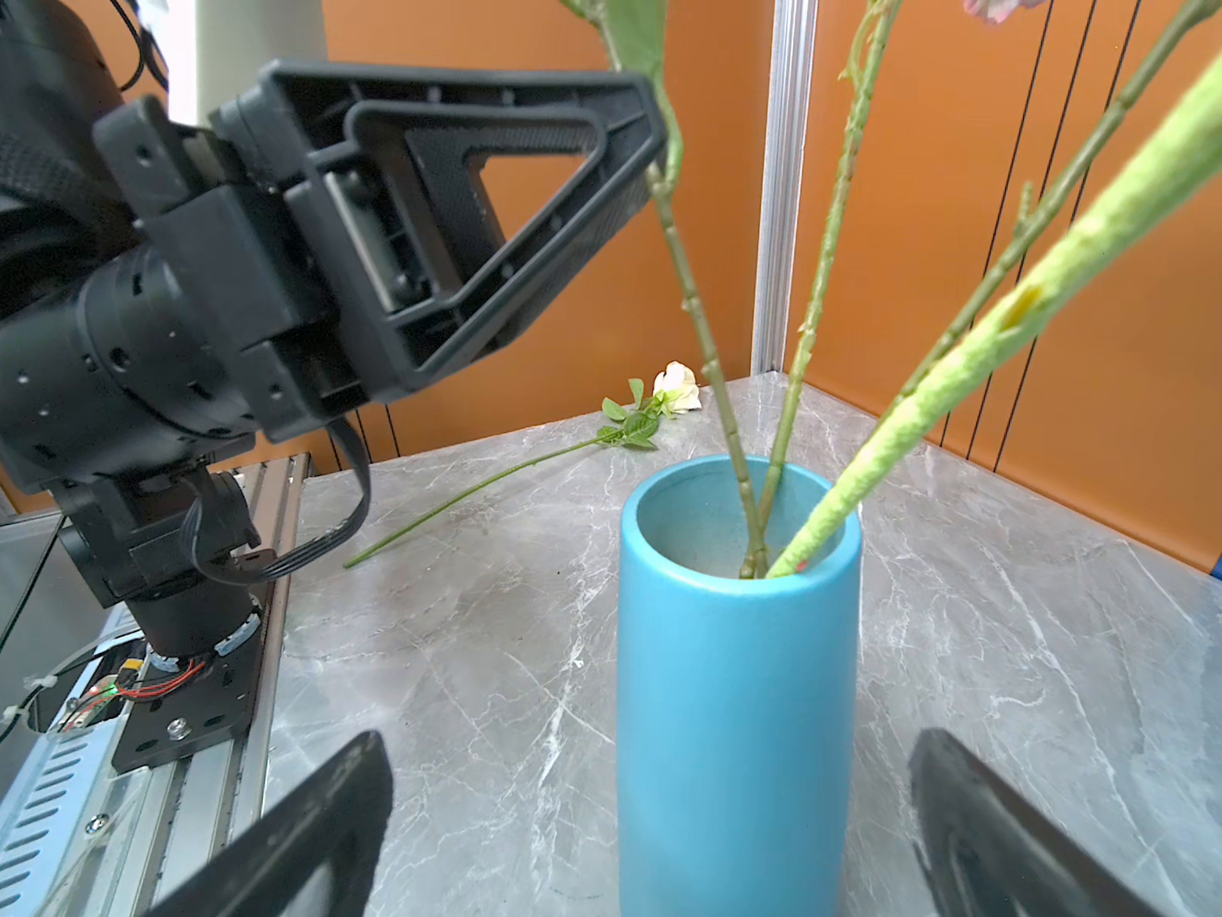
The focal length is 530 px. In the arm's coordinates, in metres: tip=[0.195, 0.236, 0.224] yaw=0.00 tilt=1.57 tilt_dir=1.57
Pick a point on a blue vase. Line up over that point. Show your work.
Blue vase: pixel (737, 691)
Going straight down, the gripper lands: below the image
Gap right in the image ≈ 0.024 m
Gap up in the image ≈ 0.035 m
Image right, in the arm's axes = (cos(yaw), sin(yaw)) = (cos(0.00), sin(0.00)) = (1.000, 0.000)
Image up, in the arm's axes = (-sin(yaw), cos(yaw)) = (0.000, 1.000)
Move = gap right * image right + gap up * image up = 0.024 * (1.000, 0.000) + 0.035 * (0.000, 1.000) = (0.024, 0.035) m
Goal = tip + move = (0.195, 0.236) + (0.024, 0.035) = (0.219, 0.271) m
Length of the move = sqrt(0.024^2 + 0.035^2) = 0.042 m
Lined up already (within 0.02 m)? 0.042 >= 0.02, so no
